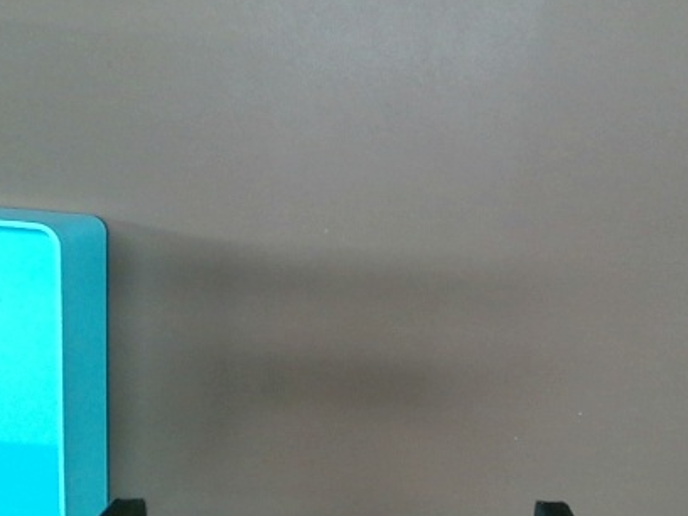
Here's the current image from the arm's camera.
range to the bin at [83, 363]: 19.0 inches
the spot at pixel [113, 110] depth estimate: 20.1 inches
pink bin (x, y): no pink bin visible
